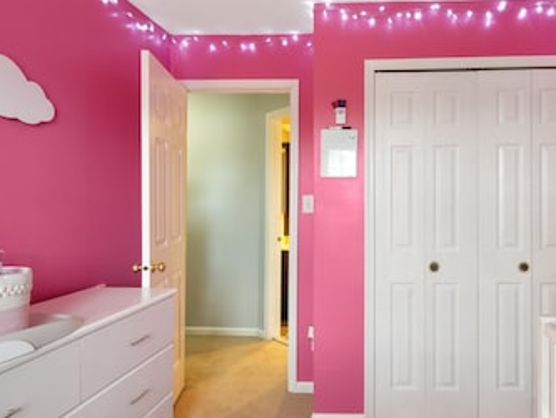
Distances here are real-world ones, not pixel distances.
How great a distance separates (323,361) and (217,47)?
2.13 m

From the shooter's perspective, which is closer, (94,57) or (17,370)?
(17,370)

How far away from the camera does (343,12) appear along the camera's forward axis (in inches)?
90.1

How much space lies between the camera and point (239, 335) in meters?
4.03

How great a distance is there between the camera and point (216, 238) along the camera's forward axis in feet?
13.3

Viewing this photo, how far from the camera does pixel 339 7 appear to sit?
229cm

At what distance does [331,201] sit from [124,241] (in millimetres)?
1168

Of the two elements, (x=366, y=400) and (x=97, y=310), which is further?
(x=366, y=400)

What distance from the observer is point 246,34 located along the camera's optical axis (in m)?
2.83

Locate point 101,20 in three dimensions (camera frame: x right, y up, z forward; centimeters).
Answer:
(-86, 97, 232)

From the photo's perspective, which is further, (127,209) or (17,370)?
(127,209)

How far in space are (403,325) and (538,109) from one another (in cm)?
143

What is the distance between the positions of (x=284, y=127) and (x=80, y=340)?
2.95 metres

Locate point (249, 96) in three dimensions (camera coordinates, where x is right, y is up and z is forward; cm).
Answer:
(-21, 103, 384)

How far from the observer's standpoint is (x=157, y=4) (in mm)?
2499

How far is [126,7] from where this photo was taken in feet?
8.25

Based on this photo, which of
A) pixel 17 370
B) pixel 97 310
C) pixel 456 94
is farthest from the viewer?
pixel 456 94

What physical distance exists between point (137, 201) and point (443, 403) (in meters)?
2.11

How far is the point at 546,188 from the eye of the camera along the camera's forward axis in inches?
80.0

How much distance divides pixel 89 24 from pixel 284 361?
257 centimetres

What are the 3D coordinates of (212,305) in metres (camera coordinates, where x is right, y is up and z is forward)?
(-0.53, -0.87, 4.10)

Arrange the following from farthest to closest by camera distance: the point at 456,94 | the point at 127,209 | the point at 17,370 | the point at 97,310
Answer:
the point at 127,209, the point at 456,94, the point at 97,310, the point at 17,370

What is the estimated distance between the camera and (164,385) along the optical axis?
2097 millimetres
